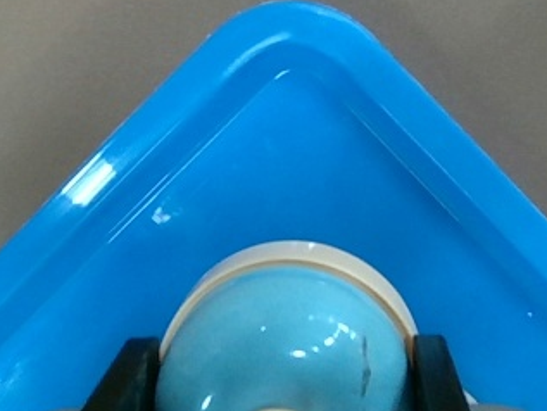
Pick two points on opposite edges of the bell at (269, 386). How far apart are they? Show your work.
Physical size: about 5.3 cm
Edge pixels: (156, 386), (413, 386)
Size in the image = 413 - 156 = 257 px
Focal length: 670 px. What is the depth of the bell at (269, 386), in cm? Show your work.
Depth = focal length * physical size / size in the image = 670 * 5.3 / 257 = 13.8 cm
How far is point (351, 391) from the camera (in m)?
0.13
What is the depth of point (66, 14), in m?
0.25
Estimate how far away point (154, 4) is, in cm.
24.9
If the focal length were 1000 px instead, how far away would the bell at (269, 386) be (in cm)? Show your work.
Depth = focal length * physical size / size in the image = 1000 * 5.3 / 257 = 20.6 cm
